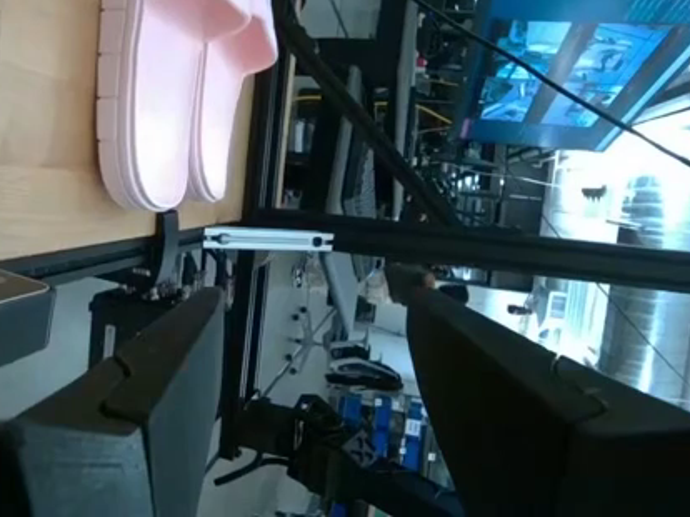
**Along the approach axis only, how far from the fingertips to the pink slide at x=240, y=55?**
Approximately 35.5 centimetres.

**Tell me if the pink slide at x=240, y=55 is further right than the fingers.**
No.

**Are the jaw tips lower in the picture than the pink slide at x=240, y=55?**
Yes.

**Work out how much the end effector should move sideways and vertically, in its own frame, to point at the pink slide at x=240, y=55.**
Left 3.7 centimetres and up 3.3 centimetres.

